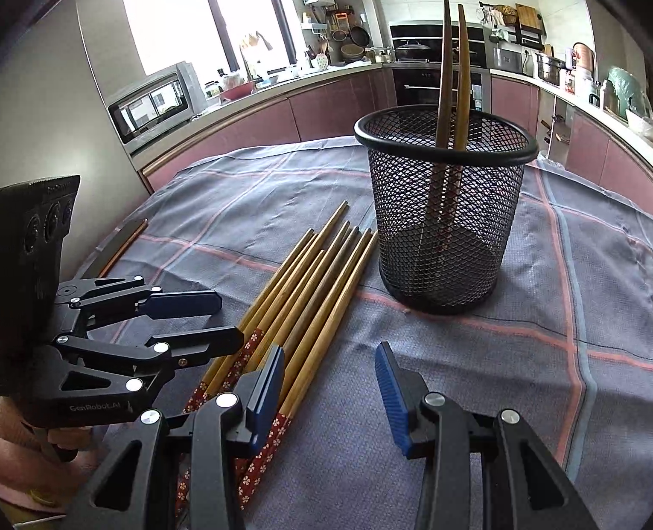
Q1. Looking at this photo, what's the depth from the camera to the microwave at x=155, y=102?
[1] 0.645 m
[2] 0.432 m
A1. 1

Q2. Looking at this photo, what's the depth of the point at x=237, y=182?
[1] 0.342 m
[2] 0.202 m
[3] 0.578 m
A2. 1

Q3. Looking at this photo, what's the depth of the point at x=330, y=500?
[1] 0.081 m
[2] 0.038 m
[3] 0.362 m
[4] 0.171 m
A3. 1

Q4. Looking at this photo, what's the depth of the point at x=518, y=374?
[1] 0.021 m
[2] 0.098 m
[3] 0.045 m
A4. 2

